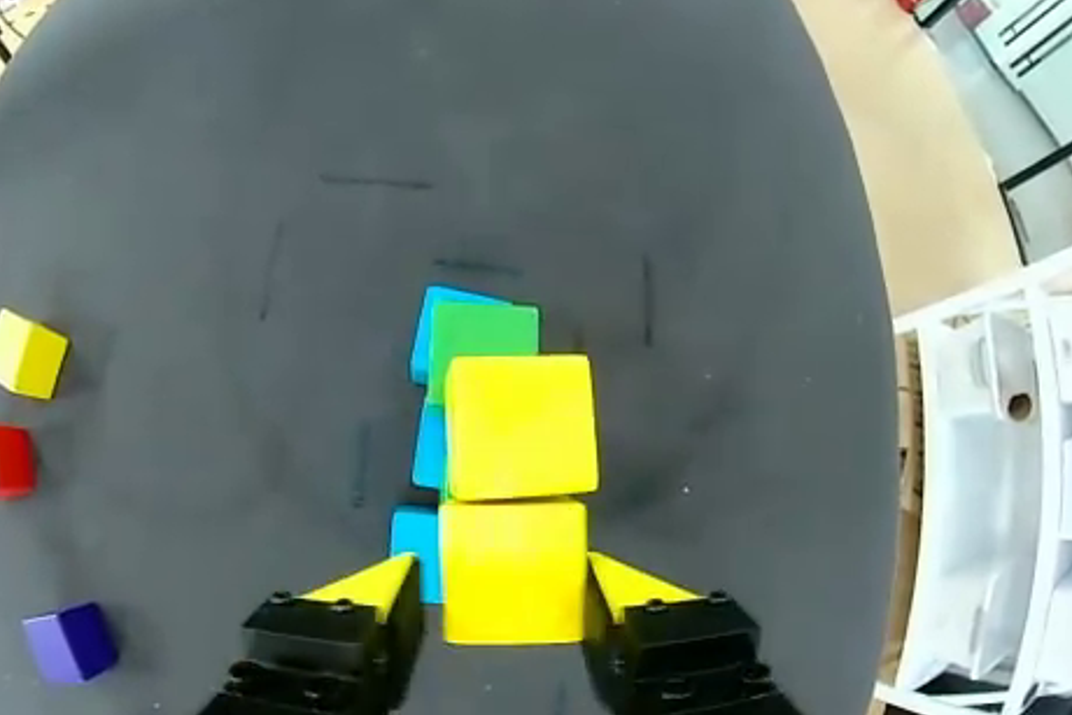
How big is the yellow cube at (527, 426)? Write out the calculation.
Real size ≈ 3.0 cm
Edge pixels: (449, 429), (593, 424)
Apparent size = √((593 − 449)² + (429 − 424)²) = 144 px
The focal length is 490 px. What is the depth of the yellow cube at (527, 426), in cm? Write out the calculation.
Distance = focal length × real size ÷ apparent size = 490 × 3.0 ÷ 144 = 10.2 cm
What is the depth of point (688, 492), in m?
0.199
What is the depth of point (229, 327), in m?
0.175
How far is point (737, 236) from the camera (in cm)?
22.7
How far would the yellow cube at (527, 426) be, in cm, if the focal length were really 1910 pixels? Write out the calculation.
Distance = focal length × real size ÷ apparent size = 1910 × 3.0 ÷ 144 = 39.8 cm
